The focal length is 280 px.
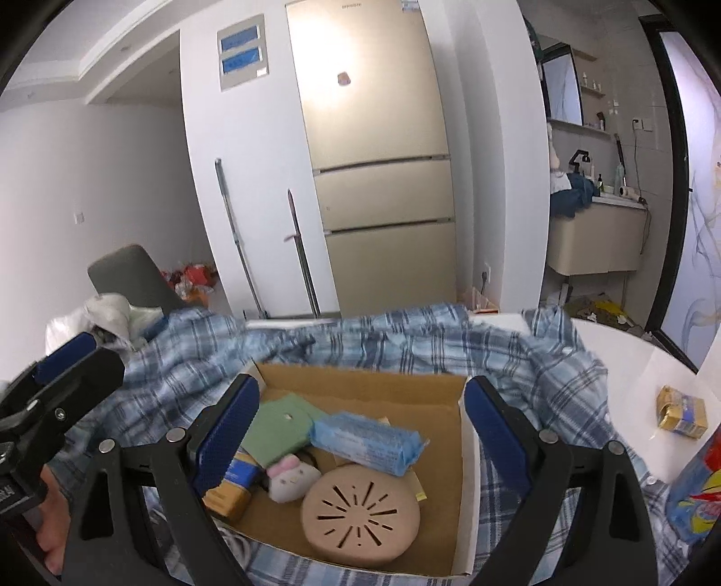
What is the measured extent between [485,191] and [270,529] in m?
1.48

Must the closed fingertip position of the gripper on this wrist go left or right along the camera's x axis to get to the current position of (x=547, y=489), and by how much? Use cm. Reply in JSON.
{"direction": "right", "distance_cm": 4.5}

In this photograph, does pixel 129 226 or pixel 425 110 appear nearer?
pixel 425 110

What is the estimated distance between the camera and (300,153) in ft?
4.46

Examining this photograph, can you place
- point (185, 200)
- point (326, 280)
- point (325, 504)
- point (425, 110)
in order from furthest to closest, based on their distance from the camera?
point (185, 200) > point (326, 280) > point (425, 110) > point (325, 504)

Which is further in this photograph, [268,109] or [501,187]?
[268,109]

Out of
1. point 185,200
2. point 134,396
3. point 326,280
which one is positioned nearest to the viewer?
point 134,396

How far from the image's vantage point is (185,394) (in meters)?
0.30

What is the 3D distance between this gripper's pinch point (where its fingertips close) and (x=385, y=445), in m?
0.07

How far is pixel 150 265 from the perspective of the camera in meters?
0.87

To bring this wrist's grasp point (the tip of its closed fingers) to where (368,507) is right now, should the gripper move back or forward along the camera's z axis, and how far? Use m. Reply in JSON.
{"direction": "forward", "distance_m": 0.020}

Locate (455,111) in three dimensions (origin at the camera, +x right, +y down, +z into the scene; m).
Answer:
(0.533, -1.052, 1.203)

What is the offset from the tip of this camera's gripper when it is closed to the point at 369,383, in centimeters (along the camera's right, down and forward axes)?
(0.9, 4.7, 14.4)

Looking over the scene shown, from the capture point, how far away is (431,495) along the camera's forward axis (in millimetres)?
178

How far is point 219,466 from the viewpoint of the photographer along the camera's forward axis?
0.07 m

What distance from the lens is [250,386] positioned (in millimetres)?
104

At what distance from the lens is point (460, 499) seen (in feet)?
0.55

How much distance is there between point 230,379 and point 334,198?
842 mm

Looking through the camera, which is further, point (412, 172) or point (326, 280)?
point (326, 280)

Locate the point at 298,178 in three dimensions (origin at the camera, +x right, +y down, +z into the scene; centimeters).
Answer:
(-34.5, -69.1, 143.4)

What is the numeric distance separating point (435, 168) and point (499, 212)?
1.365ft

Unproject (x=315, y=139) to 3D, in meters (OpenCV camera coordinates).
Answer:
(-0.163, -0.601, 0.898)

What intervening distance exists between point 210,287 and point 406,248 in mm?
2383

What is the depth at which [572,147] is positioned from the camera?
1.13 metres

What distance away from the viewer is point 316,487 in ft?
0.54

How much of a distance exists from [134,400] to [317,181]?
3.075 ft

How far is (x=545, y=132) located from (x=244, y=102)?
1590 mm
